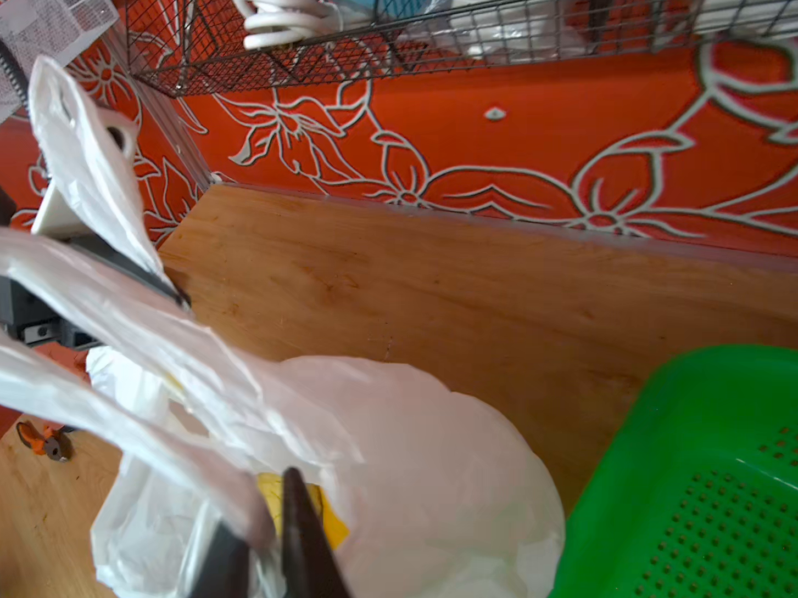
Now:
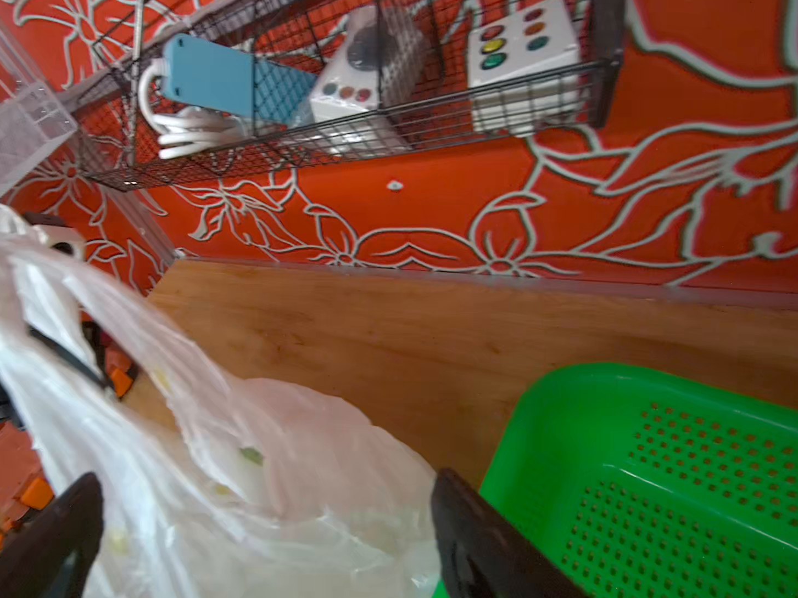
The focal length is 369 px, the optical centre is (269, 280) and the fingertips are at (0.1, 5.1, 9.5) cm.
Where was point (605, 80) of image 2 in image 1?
out of view
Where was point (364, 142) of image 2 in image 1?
[520, 41]
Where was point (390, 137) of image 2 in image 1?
[564, 32]
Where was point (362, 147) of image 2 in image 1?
[518, 47]
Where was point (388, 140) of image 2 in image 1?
[561, 36]
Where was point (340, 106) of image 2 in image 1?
out of view
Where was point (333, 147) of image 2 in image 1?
[471, 47]
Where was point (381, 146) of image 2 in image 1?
[549, 45]
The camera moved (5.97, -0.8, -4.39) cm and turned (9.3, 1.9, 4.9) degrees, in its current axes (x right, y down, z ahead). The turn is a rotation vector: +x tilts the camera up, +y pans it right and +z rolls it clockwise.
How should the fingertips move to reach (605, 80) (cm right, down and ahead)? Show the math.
In image 1: out of view, so can't triangulate
Depth ~ 18.6 cm
Right of the camera ~ 17.0 cm
Down from the camera ~ -9.4 cm
From the fingertips = (right, down, depth) - fingertips = (17.0, -9.4, 18.6) - (0.1, 5.1, 9.5) = (16.9, -14.5, 9.1) cm
Would closing now pinch that exact spot? no
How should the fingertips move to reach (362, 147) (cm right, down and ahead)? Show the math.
In image 1: (518, 47)
Lens distortion: small
Corrected for the turn = (518, 47) rotated by (-9.3, -1.9, -4.9) degrees = (465, 110)
Parallax in x = 465 - 362 = 103 px
Pixels from centre = 465 - 269 = 196 px
Depth = (focal length * move right - pixels from centre * move ahead) / parallax = (369 * 5.97 - 196 * (-4.39)) / 103 = (2202.93 - (-860.44)) / 103 = 3063.37 / 103 = 29.7 cm
Right of the camera ~ 7.5 cm
Down from the camera ~ -10.0 cm
From the fingertips = (right, down, depth) - fingertips = (7.5, -10.0, 29.7) - (0.1, 5.1, 9.5) = (7.4, -15.1, 20.2) cm
Would closing now pinch that exact spot? no
